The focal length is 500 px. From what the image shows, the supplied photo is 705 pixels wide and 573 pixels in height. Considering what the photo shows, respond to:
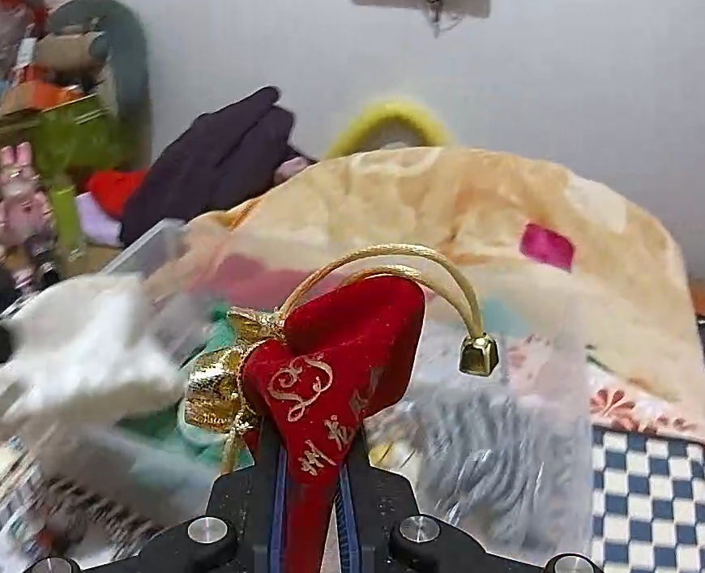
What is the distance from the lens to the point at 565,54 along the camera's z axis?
1.27 metres

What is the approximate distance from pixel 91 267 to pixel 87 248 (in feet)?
0.34

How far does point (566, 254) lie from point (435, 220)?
203 millimetres

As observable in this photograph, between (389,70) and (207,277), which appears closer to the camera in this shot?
(207,277)

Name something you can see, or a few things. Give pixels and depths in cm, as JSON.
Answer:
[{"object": "red velvet pouch", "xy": [335, 367], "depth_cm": 10.7}, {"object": "white pouch", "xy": [83, 359], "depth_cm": 17.4}]

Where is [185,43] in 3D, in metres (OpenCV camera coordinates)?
(-0.558, -0.856, 1.533)

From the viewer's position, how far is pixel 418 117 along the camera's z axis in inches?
58.15

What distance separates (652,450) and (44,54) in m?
1.97

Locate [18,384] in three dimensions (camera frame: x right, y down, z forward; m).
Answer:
(-0.125, 0.036, 0.156)

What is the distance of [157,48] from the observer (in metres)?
1.56

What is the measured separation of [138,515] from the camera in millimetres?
214

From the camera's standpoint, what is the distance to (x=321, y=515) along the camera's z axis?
0.301ft

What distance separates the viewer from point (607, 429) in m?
0.26

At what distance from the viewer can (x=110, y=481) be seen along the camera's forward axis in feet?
0.65

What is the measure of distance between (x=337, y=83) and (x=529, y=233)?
1.02 m

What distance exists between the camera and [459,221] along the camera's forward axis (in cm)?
73.6

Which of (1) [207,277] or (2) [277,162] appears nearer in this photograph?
(1) [207,277]

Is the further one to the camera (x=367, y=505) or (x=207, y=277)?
(x=207, y=277)
